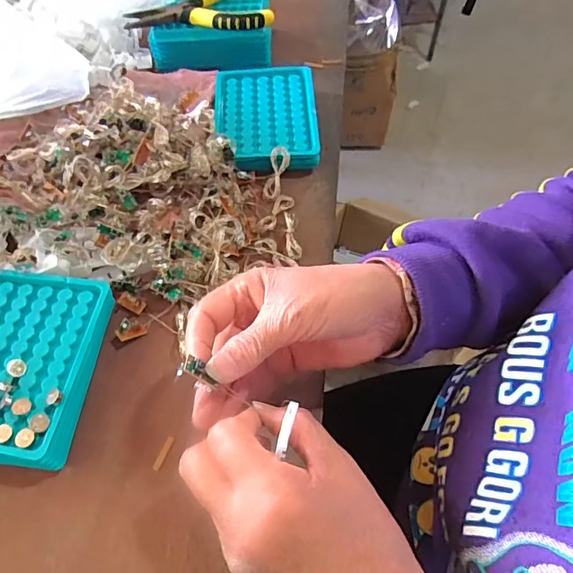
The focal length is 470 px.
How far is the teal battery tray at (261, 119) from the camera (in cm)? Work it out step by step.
Edges: (214, 119), (318, 119)
Real size ≈ 10.0 cm
Size in the image = 318 − 214 = 104 px
Distance from the camera = focal length × real size ÷ size in the image = 470 × 10.0 ÷ 104 = 45.2 cm
